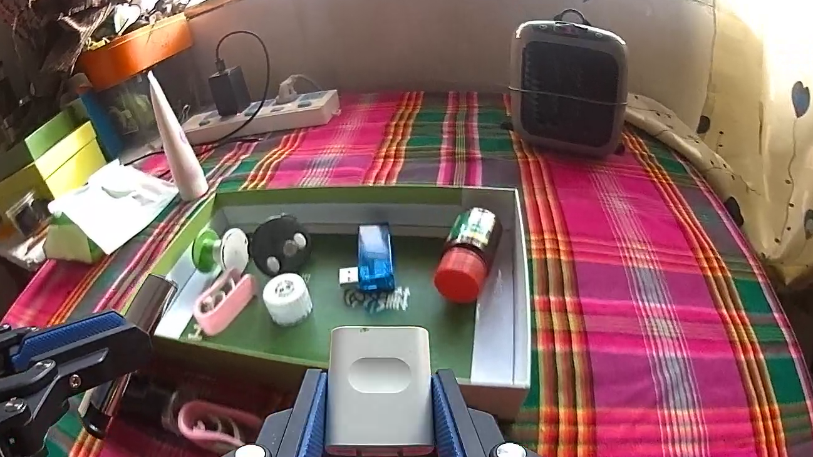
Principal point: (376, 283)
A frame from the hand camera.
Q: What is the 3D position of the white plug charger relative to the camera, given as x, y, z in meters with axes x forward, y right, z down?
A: (0.113, 0.001, 0.030)
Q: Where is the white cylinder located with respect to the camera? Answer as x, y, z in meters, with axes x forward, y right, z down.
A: (0.222, -0.051, 0.009)
